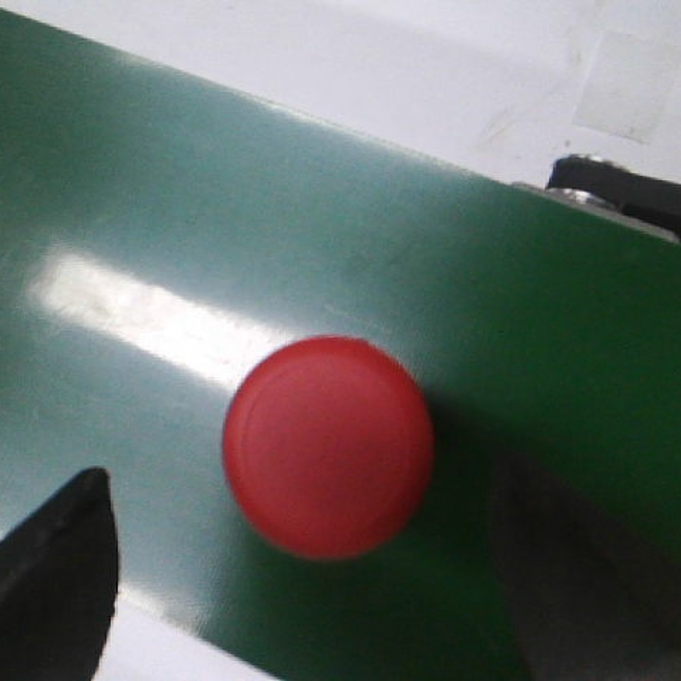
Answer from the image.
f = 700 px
How much is the width of the red button at (329, 446)? (Unit: cm) Round it. Digits only. 4
What's the camera depth reading for the red button at (329, 446)? (Unit: cm) Round it. Digits only. 14
